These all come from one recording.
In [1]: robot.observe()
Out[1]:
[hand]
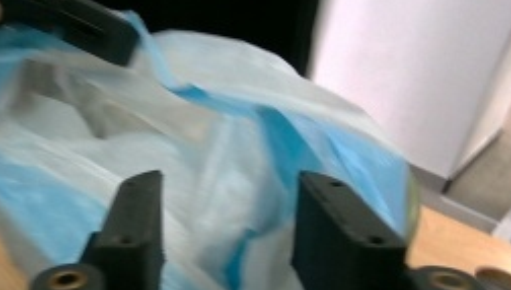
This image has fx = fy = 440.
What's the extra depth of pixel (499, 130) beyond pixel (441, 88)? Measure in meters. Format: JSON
{"result_m": 0.66}
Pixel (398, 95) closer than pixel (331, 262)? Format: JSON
{"result": false}
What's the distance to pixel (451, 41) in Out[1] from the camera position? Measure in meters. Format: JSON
{"result_m": 1.73}
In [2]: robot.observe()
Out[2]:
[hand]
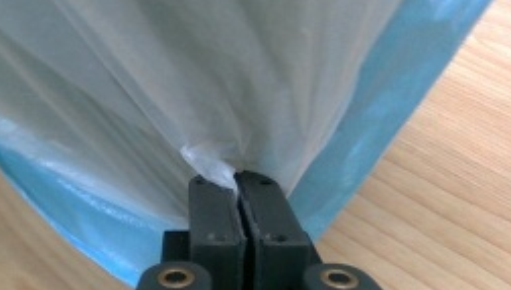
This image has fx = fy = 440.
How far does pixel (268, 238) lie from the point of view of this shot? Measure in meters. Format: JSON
{"result_m": 0.08}
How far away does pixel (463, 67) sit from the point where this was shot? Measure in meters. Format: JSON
{"result_m": 0.22}
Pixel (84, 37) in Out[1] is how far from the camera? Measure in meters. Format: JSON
{"result_m": 0.23}
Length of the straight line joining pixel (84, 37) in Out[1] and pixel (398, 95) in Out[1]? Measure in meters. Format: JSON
{"result_m": 1.79}
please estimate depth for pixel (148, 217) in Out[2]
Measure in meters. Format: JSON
{"result_m": 0.13}
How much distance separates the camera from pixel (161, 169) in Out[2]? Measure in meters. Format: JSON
{"result_m": 0.12}
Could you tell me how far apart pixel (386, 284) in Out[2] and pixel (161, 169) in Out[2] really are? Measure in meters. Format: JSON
{"result_m": 0.08}
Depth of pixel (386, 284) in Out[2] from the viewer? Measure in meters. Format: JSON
{"result_m": 0.14}
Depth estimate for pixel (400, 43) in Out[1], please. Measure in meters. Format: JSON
{"result_m": 1.82}
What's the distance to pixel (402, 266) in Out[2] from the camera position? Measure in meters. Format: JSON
{"result_m": 0.14}
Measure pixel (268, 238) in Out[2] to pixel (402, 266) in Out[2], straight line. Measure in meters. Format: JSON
{"result_m": 0.08}
